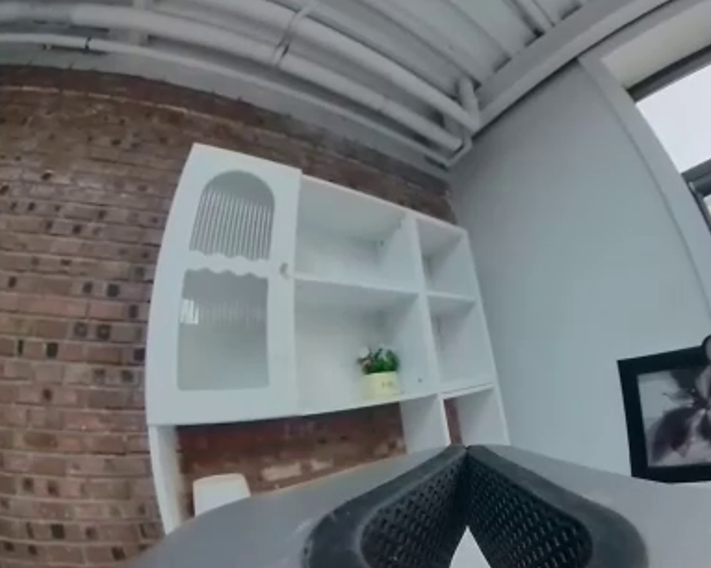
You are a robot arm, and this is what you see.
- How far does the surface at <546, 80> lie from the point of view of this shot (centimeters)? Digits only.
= 113.2
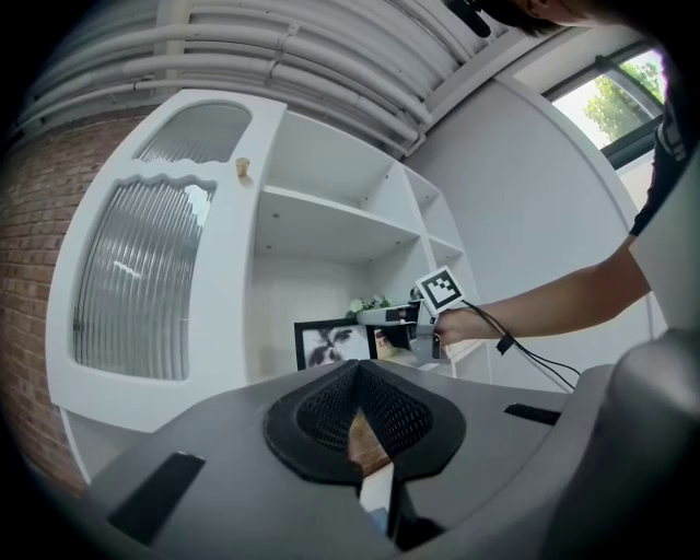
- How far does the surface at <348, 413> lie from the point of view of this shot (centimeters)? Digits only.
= 8.8
